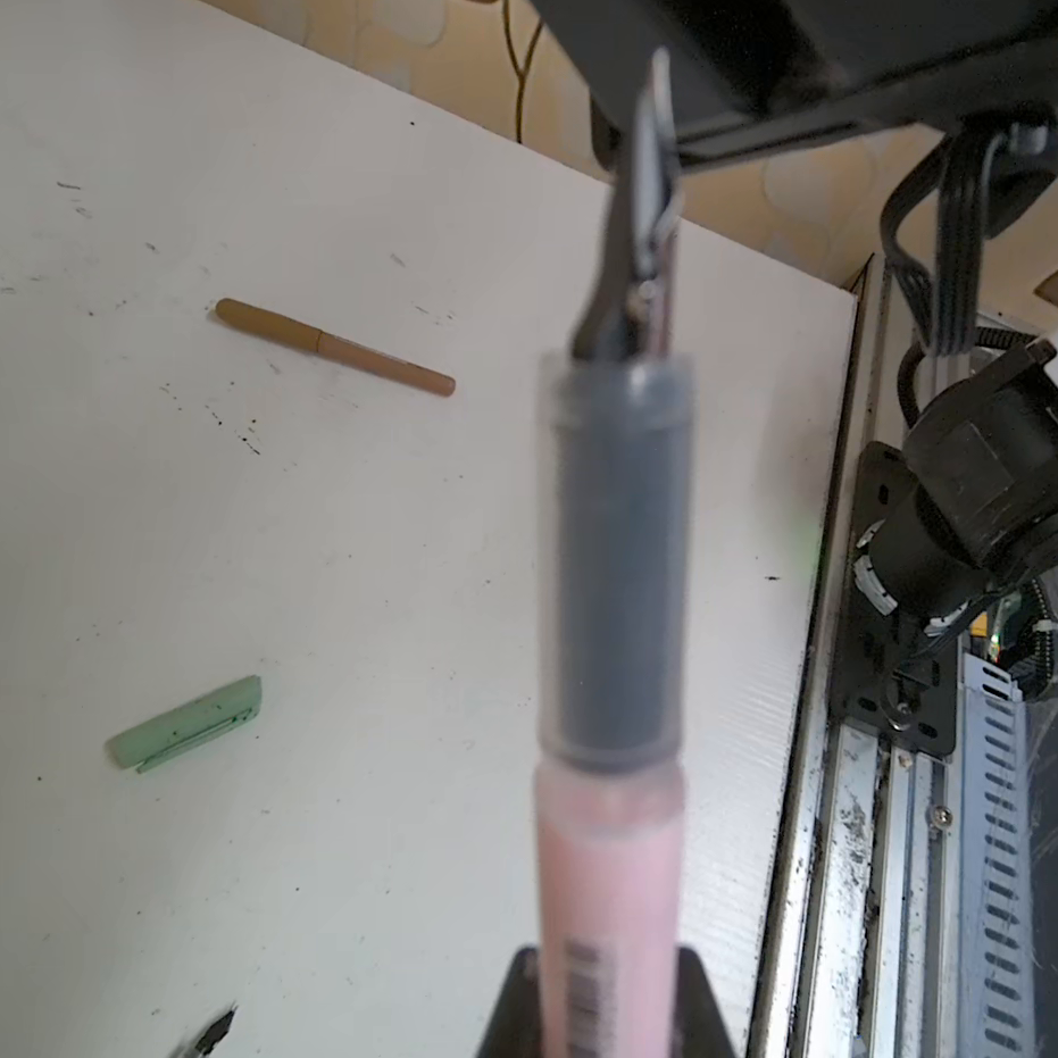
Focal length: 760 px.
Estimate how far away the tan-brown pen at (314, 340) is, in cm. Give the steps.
Real span ≈ 14.0 cm
Edges: (215, 307), (454, 387)
Apparent span = √((454 - 215)² + (387 - 307)²) = 252 px
Depth = focal length × real span / apparent span = 760 × 14.0 / 252 = 42.2 cm
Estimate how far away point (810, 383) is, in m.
0.54
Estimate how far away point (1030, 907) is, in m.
0.38
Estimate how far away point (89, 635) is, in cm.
33.6
